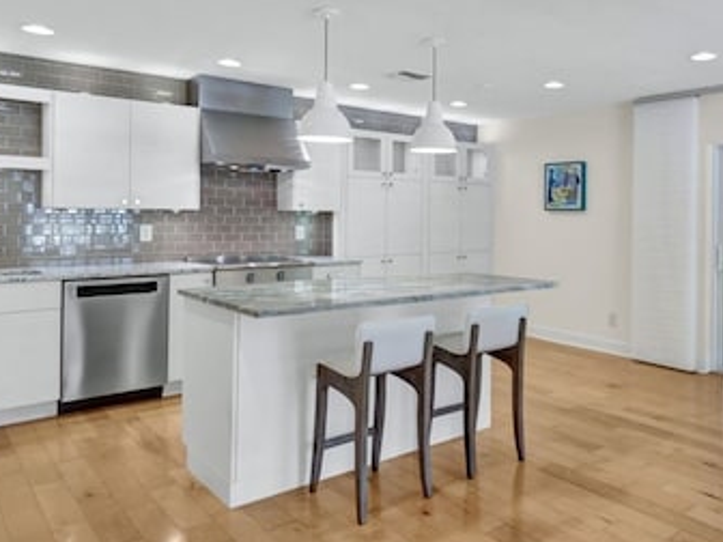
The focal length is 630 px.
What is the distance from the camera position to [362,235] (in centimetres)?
618

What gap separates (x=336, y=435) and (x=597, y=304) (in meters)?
3.74

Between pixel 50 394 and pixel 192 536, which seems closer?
pixel 192 536

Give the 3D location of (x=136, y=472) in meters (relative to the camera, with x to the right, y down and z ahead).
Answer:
(-1.10, 1.02, 3.60)

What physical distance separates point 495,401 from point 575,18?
8.75 ft

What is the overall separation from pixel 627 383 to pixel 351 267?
8.37 ft

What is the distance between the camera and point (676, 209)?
5133 millimetres

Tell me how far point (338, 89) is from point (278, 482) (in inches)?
139

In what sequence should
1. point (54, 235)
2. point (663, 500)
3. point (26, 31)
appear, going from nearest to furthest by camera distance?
1. point (663, 500)
2. point (26, 31)
3. point (54, 235)

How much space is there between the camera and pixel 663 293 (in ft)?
17.3

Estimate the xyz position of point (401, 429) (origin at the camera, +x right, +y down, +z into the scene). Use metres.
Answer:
(0.25, 0.88, 3.65)

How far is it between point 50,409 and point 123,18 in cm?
253

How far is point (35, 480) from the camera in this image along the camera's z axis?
3585 millimetres

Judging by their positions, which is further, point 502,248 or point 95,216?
point 502,248

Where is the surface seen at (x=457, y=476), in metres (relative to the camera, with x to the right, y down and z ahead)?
(0.52, 1.06, 3.30)

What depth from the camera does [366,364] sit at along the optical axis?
2839 mm

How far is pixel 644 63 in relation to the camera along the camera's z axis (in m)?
4.12

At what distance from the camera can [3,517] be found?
3197 millimetres

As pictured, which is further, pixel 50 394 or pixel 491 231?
pixel 491 231

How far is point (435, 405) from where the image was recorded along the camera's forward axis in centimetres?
370

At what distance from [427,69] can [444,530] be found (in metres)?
3.22

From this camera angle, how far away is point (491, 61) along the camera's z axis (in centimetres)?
429

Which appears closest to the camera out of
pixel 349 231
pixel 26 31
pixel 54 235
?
pixel 26 31
